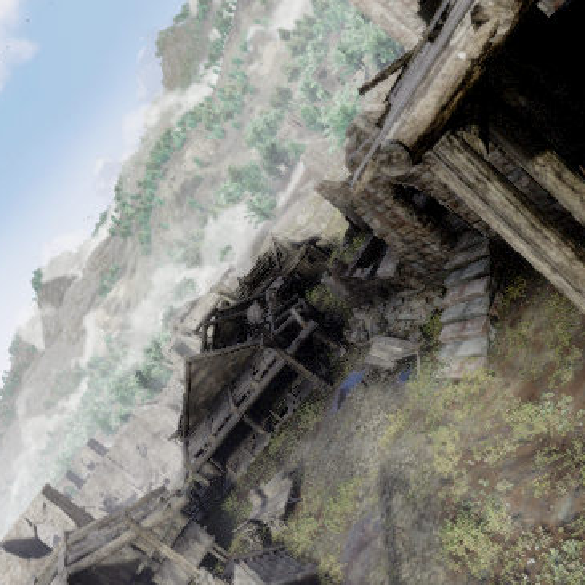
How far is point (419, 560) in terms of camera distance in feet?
51.0

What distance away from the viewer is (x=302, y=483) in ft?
81.1

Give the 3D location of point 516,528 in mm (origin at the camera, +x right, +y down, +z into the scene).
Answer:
(5361, 5543, 13538)

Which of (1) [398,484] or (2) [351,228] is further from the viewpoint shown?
(2) [351,228]

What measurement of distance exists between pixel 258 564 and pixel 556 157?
19377 mm

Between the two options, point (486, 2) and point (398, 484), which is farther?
point (398, 484)

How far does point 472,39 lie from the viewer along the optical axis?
12.8 ft

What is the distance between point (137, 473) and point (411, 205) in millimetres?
74127

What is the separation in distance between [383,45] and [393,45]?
1438 millimetres

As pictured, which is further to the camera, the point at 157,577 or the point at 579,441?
the point at 157,577

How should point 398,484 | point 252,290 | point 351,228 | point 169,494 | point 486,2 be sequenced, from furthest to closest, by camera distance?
point 252,290, point 351,228, point 169,494, point 398,484, point 486,2

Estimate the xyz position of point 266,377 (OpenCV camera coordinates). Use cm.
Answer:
(-160, 483, 3132)

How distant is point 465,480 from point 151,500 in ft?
72.5

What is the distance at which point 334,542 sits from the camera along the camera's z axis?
64.3 feet

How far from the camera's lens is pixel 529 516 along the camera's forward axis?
44.1 ft

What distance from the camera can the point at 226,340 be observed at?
47453 mm

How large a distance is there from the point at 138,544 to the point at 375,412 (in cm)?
1441

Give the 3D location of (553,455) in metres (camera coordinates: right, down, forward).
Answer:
(6.67, 4.07, 14.25)

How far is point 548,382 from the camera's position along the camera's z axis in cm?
1640

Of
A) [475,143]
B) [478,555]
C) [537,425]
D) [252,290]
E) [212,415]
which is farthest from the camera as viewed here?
[252,290]

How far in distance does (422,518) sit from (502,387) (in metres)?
4.94

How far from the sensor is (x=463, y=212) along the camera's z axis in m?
20.1

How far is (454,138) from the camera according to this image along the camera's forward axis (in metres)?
4.53
